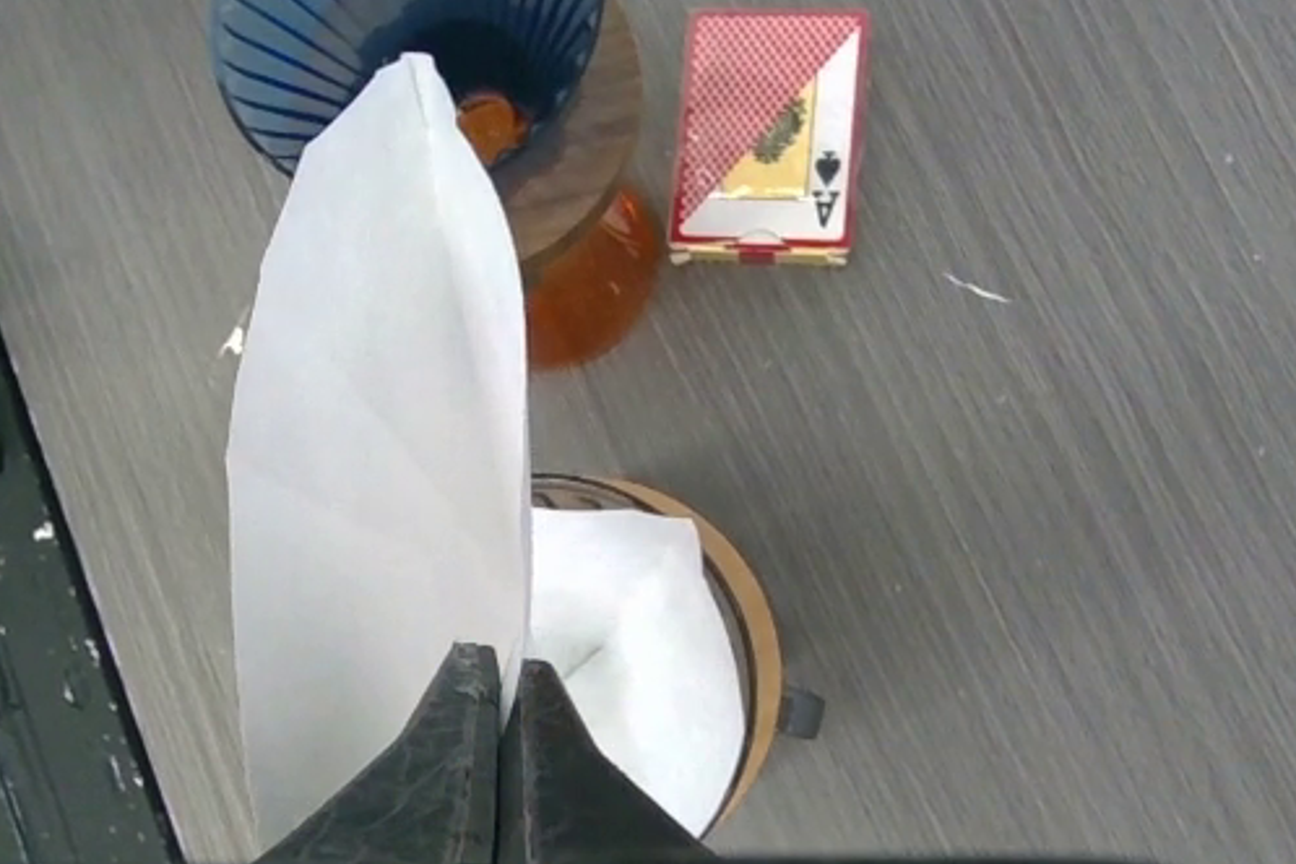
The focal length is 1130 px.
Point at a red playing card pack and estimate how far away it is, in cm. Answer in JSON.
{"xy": [771, 58], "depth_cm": 41.4}
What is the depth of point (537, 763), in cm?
10.3
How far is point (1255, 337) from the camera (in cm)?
39.5
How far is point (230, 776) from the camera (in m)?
0.46
